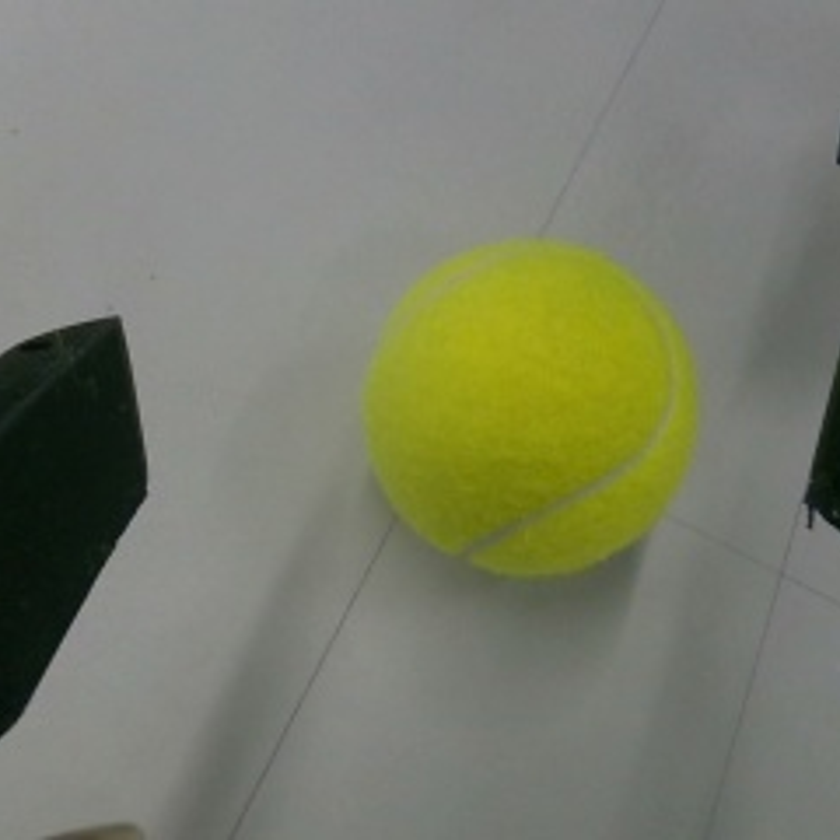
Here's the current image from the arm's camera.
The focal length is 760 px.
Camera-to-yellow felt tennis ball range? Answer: 128 mm
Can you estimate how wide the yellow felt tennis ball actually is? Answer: 61 mm
